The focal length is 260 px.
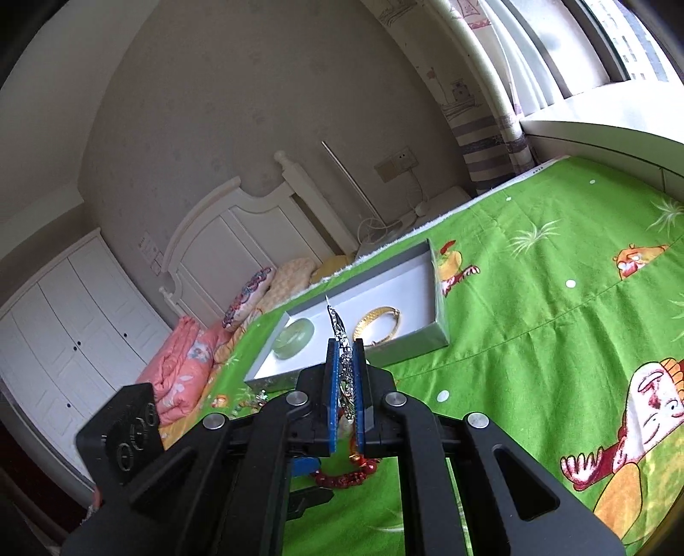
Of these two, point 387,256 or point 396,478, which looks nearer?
point 396,478

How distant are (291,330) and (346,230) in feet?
2.729

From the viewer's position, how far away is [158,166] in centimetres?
121.4

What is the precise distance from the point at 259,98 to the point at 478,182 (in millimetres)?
990

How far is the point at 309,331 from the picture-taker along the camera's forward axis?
0.395 m

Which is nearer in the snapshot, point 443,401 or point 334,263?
point 443,401

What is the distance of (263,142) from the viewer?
41.69 inches

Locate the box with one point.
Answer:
[432, 308]

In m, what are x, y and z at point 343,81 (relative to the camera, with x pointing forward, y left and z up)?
(0.851, 0.004, 0.822)

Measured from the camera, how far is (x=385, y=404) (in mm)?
72

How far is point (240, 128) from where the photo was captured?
1.037 m

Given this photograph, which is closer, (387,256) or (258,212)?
(387,256)

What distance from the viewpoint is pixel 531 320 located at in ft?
0.556

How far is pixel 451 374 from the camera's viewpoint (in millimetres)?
190

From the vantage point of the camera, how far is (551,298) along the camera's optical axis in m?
0.169

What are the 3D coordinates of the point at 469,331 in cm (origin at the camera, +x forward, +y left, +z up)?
(21.0, -11.0, -4.3)

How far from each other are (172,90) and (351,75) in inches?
40.62

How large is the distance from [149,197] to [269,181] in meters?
0.969

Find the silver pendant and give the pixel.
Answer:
[342, 342]
